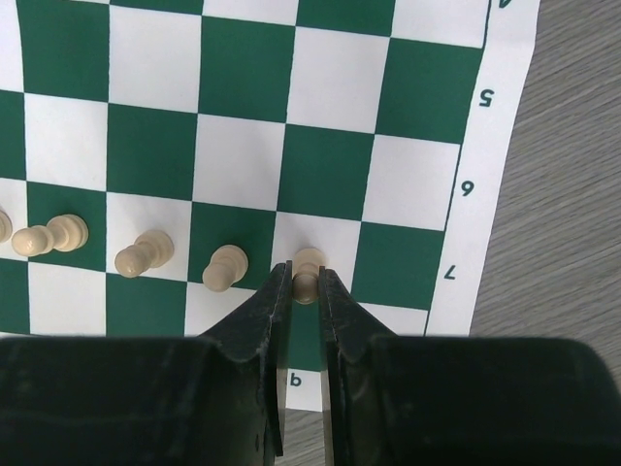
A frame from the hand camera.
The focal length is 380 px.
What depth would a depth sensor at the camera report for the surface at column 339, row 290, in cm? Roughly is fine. 12 cm
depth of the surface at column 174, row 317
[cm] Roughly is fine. 17 cm
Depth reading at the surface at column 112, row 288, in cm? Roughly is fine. 17 cm
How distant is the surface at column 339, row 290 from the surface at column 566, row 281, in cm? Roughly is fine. 12 cm
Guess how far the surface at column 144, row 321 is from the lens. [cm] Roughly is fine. 18 cm
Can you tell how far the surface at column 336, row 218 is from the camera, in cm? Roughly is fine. 16 cm
